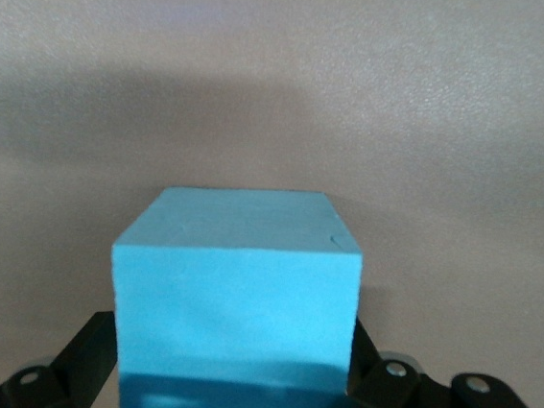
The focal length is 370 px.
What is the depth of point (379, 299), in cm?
15.4
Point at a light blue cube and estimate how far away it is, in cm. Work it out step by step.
Location: (236, 282)
Edge pixels: (115, 297), (358, 297)
Apparent size = 358 − 115 = 243 px
Physical size ≈ 6.0 cm
Distance = focal length × physical size ÷ apparent size = 370 × 6.0 ÷ 243 = 9.1 cm
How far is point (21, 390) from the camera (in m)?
0.10
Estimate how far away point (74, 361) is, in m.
0.11
